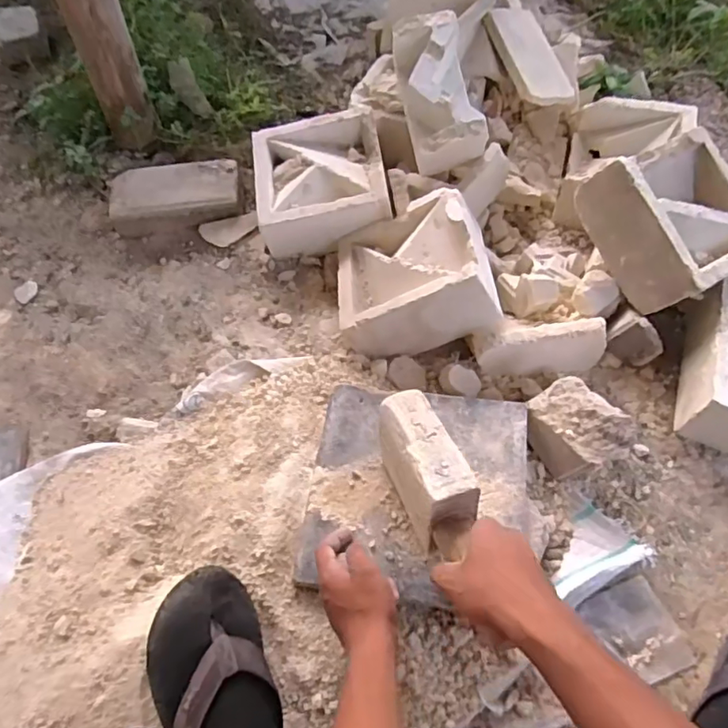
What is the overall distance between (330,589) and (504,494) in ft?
0.749

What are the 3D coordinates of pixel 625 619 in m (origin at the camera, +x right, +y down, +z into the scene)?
(0.291, 0.284, 0.639)

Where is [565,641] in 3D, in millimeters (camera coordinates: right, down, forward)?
(135, 186, 385)

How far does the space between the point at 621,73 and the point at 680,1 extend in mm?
321

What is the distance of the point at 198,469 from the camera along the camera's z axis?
71.0cm

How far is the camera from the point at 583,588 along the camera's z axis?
641mm

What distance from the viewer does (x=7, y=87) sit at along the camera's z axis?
1.256m

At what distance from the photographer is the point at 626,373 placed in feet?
2.682

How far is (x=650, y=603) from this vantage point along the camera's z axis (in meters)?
0.641

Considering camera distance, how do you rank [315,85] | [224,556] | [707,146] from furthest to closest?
[315,85] → [707,146] → [224,556]

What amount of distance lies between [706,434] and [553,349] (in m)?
0.220

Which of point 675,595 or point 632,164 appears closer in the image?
point 675,595

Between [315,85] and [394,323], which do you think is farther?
[315,85]

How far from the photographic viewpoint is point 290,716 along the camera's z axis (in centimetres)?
57.8

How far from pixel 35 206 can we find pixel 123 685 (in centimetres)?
82.9

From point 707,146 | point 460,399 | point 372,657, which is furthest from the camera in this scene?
point 707,146

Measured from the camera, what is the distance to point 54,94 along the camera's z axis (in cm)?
104.8

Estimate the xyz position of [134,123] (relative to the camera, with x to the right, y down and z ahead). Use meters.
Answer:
(-0.388, -0.407, 0.971)

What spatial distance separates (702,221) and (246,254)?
65.9 cm

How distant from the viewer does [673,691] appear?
60.8 cm

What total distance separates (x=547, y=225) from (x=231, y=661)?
31.68 inches

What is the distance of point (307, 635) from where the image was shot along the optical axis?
23.63 inches
